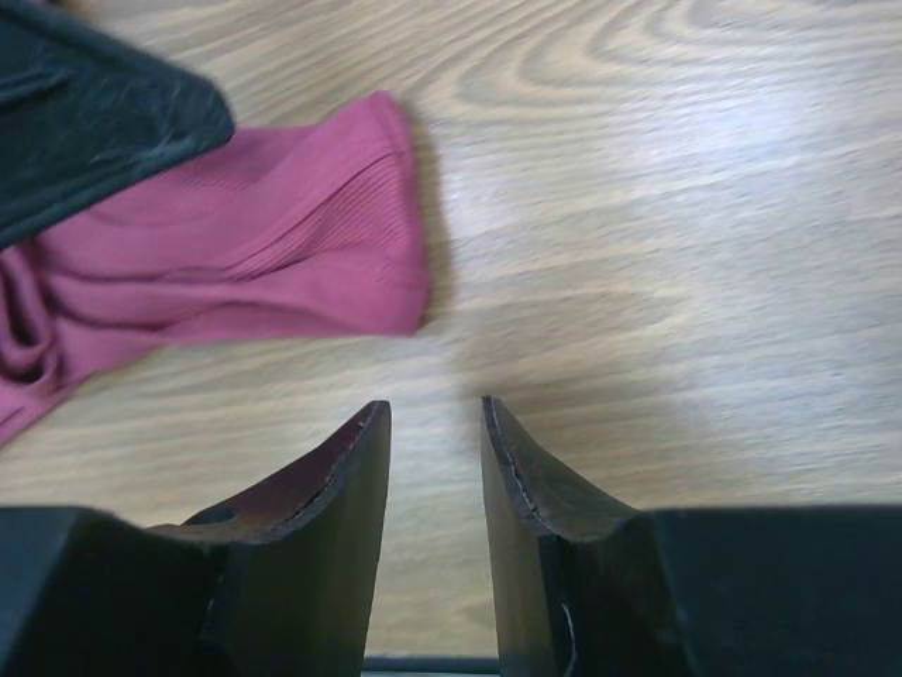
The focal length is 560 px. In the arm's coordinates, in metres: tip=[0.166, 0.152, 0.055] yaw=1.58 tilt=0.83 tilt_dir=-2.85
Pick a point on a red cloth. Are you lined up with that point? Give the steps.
Red cloth: at (283, 233)
Where the gripper would land if it went straight down: (468, 392)
Offset right in the picture ≈ -0.056 m
Offset up in the picture ≈ 0.053 m
Picture right, in the arm's axes = (cos(yaw), sin(yaw)) = (cos(1.58), sin(1.58)) = (-0.009, 1.000)
Picture up, in the arm's axes = (-sin(yaw), cos(yaw)) = (-1.000, -0.009)
Move = offset right · picture right + offset up · picture up = -0.056 · (-0.009, 1.000) + 0.053 · (-1.000, -0.009) = (-0.052, -0.056) m
Goal = tip + move = (0.166, 0.152) + (-0.052, -0.056) = (0.114, 0.096) m
Length of the move = √((-0.052)² + (-0.056)²) = 0.076 m
Lined up (within 0.02 m)? 0.076 ≥ 0.02, so no
